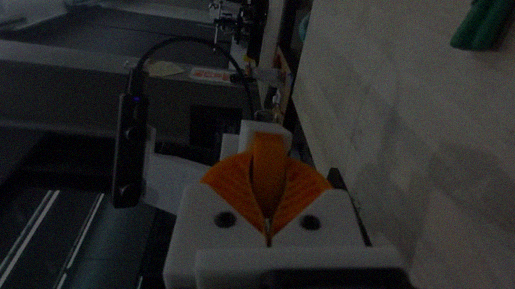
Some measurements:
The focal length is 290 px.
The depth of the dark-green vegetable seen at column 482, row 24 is 0.2 m.
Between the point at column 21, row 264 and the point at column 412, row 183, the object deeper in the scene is the point at column 21, row 264.
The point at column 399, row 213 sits 0.3 m from the camera.
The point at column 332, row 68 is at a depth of 0.6 m.
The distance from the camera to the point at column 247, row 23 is 3.2 m.
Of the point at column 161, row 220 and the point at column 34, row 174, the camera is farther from the point at column 161, row 220.
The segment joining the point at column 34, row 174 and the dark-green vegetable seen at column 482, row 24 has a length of 3.6 m.
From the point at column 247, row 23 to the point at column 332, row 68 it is 2.9 m.
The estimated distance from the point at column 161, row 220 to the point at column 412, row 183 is 4.2 m.
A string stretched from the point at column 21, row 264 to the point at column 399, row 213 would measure 3.6 m.
